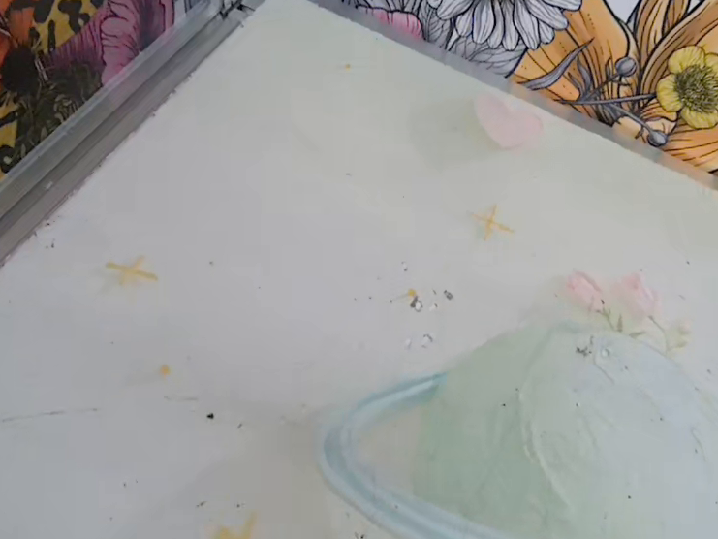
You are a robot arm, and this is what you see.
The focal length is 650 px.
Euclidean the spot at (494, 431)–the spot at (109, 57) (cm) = 34.1
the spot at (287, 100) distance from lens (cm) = 43.0
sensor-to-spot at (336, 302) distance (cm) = 34.5
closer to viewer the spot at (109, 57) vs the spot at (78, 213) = spot at (78, 213)
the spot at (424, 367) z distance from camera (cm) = 32.9
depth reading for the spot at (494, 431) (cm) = 31.3
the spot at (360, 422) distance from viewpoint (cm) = 30.9
